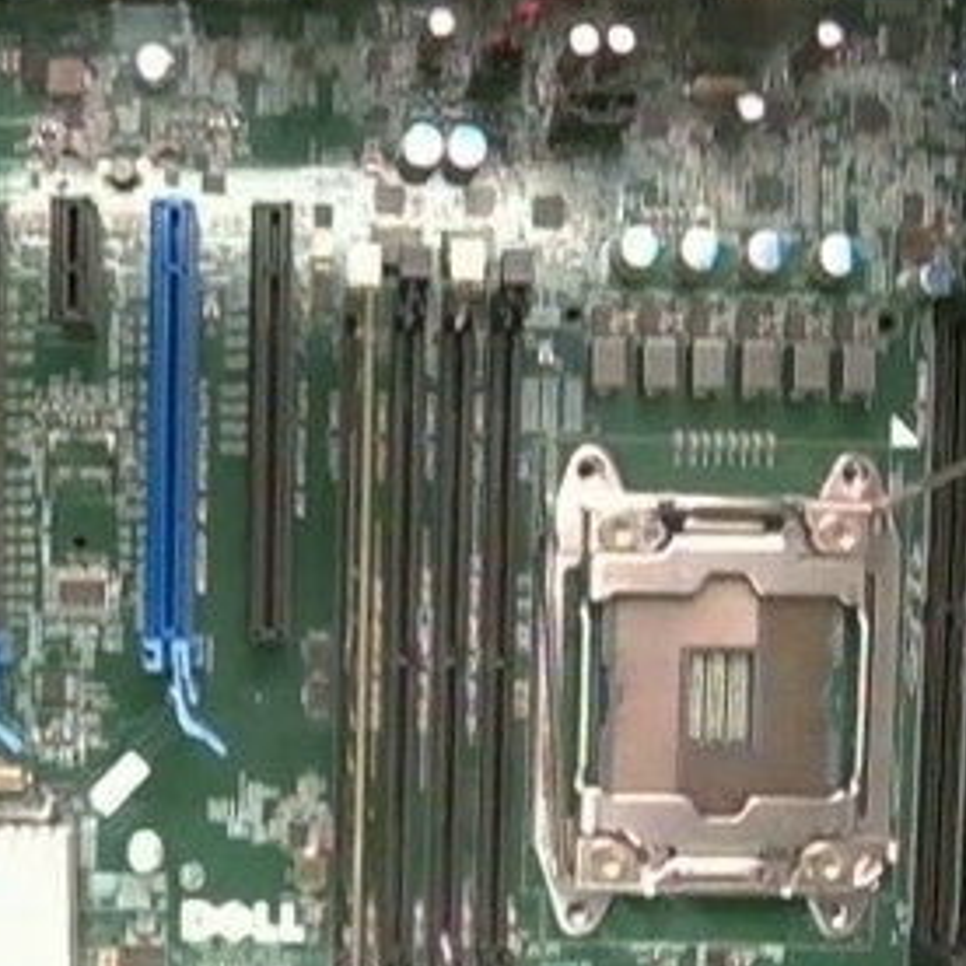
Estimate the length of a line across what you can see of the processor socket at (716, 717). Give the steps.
Actual size ≈ 8.3 cm
Endpoints: (712, 894), (722, 499)
Apparent size = sqrt((722 - 712)^2 + (894 - 499)^2) = 395 px
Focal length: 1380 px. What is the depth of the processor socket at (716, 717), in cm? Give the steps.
Distance from the camera = focal length * actual size / apparent size = 1380 * 8.3 / 395 = 29.0 cm
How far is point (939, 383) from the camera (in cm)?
28.9
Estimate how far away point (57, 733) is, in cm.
29.4
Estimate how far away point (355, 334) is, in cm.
28.5
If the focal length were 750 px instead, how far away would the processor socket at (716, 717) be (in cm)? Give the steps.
Distance from the camera = focal length * actual size / apparent size = 750 * 8.3 / 395 = 15.8 cm
